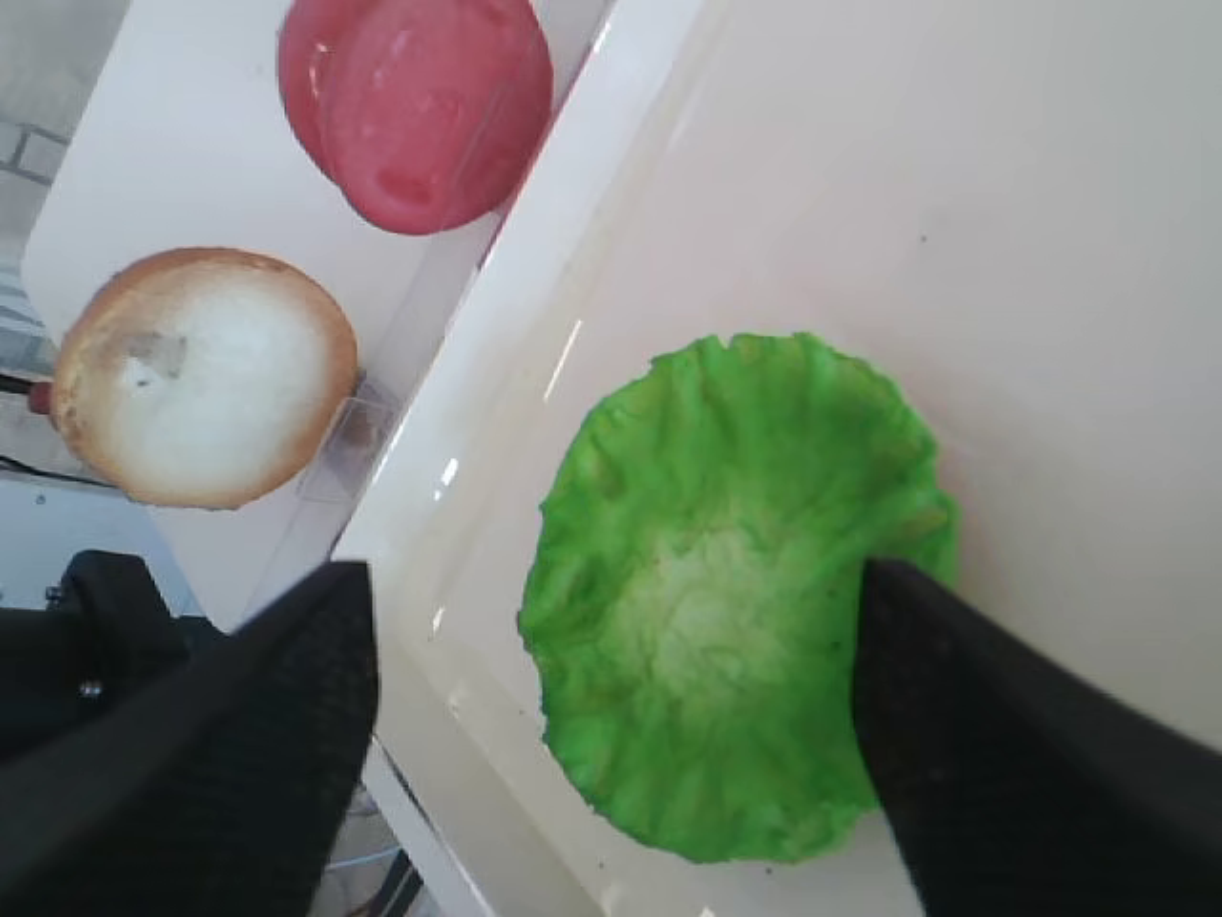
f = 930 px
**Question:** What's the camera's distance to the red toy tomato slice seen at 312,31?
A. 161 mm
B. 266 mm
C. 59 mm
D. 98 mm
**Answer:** B.

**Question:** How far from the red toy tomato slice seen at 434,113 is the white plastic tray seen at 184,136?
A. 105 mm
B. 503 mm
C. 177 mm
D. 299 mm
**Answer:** D.

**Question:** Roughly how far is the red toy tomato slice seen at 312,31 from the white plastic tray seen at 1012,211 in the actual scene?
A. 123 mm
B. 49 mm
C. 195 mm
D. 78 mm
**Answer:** C.

